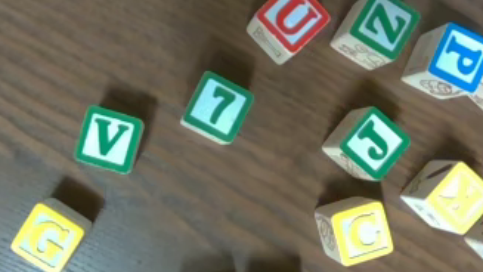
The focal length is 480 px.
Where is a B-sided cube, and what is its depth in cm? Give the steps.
Location: (287, 22)
Edge pixels: (268, 2), (306, 43)
Size in pixels = √((306 - 268)² + (43 - 2)²) = 56 px
Real size ≈ 3.0 cm
Distance from the camera = focal length · real size / size in pixels = 480 · 3.0 / 56 = 25.7 cm
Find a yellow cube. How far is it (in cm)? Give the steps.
Location: (53, 229)
Edge pixels: (27, 220), (74, 250)
Size in pixels = √((74 - 27)² + (250 - 220)²) = 56 px
Real size ≈ 3.0 cm
Distance from the camera = focal length · real size / size in pixels = 480 · 3.0 / 56 = 25.7 cm
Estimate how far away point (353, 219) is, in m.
0.262
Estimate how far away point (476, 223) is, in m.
0.293
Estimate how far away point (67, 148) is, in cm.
28.6
